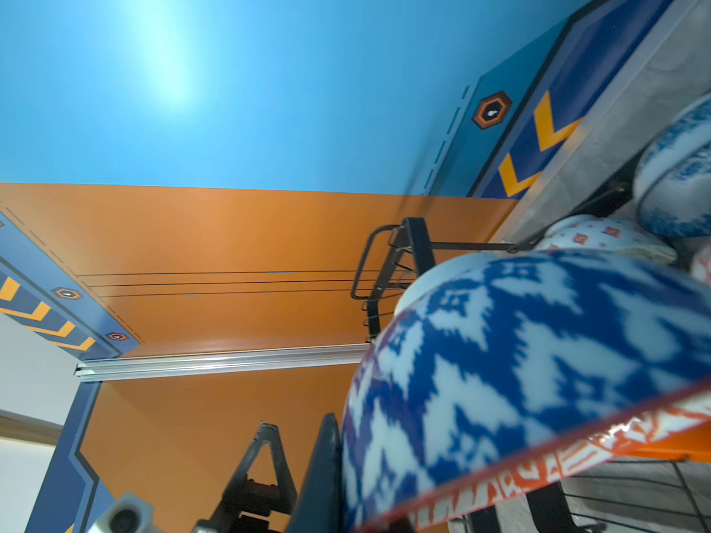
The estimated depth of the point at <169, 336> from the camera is 30 in.
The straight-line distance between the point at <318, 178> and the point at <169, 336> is 24 in.
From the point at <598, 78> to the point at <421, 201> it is 10 in.
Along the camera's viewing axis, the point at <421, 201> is 19 in out.
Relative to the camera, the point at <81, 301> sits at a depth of 23 in.
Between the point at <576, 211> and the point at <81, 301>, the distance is 33 in.
